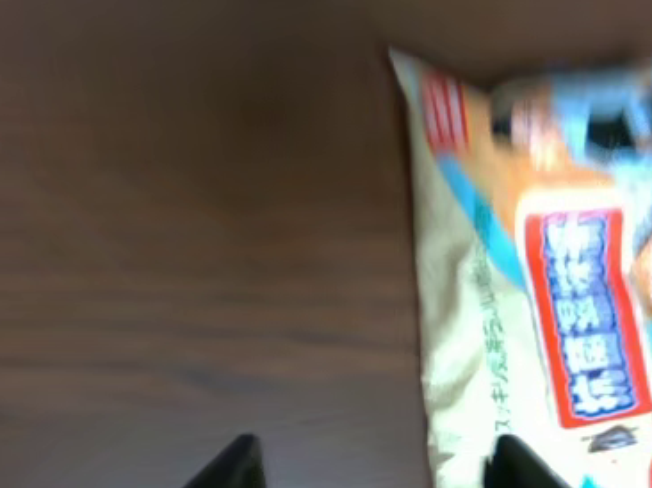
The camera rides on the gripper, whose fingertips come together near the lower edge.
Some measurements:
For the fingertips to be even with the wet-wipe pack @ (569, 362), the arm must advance 4 in.
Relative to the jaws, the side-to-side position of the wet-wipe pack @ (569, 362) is 3 in to the right.
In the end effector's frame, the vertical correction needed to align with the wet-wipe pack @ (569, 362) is 2 in down.
